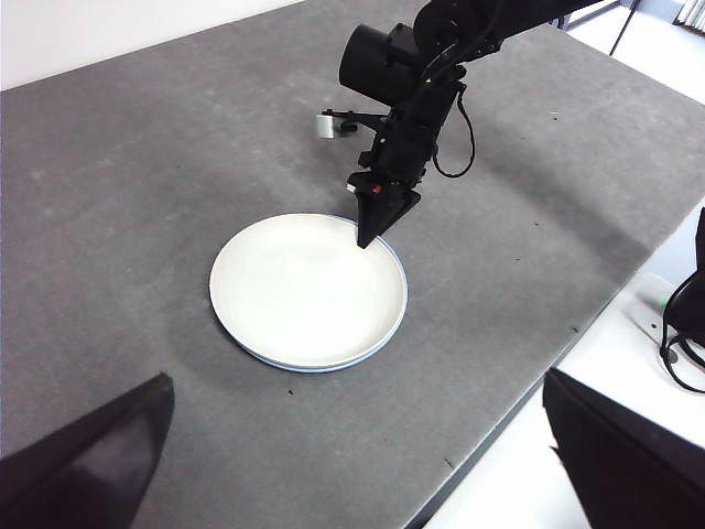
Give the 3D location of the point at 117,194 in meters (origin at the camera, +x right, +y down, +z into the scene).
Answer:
(-0.298, -0.086, 0.615)

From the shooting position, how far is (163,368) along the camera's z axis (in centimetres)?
48.0

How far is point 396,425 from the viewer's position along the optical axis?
1.541 ft

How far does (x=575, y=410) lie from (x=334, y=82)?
797 mm

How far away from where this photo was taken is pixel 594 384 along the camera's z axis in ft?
1.703

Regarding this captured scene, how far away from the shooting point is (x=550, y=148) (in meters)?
0.769

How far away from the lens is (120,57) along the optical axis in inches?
31.41

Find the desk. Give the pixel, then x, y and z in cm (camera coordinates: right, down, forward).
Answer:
[132, 165], at (-29.5, -12.8, 64.9)

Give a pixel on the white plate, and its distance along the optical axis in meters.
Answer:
(303, 287), 0.551 meters

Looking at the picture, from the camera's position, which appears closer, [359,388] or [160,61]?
[359,388]

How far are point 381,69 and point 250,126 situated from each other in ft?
1.032

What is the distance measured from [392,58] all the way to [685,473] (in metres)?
0.451

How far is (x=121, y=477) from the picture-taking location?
10.0 centimetres

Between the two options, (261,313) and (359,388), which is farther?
(261,313)

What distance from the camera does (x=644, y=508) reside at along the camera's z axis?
84 millimetres

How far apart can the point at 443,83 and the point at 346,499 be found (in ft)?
1.246

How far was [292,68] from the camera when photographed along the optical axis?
83.4 cm

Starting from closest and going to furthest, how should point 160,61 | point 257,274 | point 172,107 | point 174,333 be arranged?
point 174,333
point 257,274
point 172,107
point 160,61

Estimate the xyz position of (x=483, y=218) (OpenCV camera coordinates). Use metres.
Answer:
(0.160, -0.061, 0.656)
